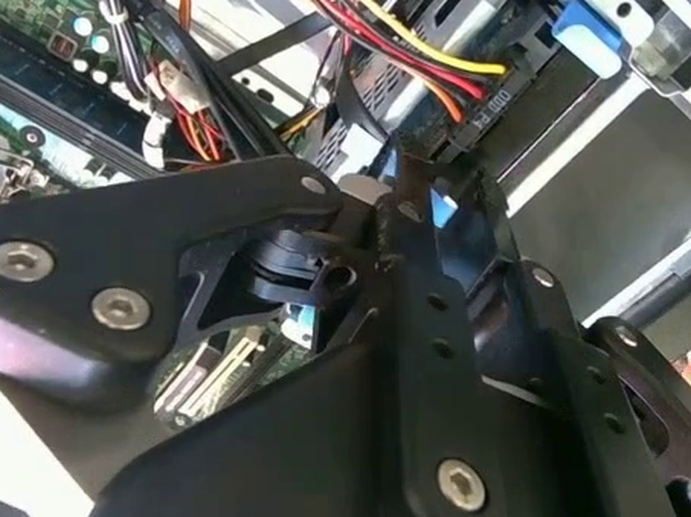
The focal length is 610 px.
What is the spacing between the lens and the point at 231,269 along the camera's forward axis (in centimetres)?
11.1

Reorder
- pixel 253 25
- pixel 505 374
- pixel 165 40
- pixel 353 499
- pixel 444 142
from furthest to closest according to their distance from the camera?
pixel 253 25 > pixel 165 40 > pixel 444 142 > pixel 505 374 > pixel 353 499

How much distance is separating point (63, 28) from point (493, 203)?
23.0cm

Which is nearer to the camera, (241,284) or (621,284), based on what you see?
(241,284)

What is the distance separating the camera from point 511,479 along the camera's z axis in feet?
0.25

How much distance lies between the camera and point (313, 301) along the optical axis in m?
0.12

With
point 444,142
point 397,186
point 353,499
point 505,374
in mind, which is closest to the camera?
point 353,499

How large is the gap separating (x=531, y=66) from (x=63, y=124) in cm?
22.1

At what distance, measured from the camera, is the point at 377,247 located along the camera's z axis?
111 mm

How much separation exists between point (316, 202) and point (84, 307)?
0.05 metres

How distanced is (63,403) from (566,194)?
0.22 metres

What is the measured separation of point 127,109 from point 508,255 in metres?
0.23

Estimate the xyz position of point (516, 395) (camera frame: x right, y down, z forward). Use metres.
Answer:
(0.025, 0.020, 0.089)

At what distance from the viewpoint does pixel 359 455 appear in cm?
7.1

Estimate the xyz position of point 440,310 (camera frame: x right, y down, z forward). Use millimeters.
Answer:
(14, 8, 89)

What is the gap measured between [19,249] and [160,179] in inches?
1.02

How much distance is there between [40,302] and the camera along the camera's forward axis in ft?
0.23

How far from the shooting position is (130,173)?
1.031 feet

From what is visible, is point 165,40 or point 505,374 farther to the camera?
point 165,40

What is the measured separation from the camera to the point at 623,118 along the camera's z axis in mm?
230

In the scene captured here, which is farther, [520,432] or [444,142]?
[444,142]

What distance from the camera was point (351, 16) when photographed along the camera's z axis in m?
0.14

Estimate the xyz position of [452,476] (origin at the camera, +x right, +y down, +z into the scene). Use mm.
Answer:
(11, 23, 65)
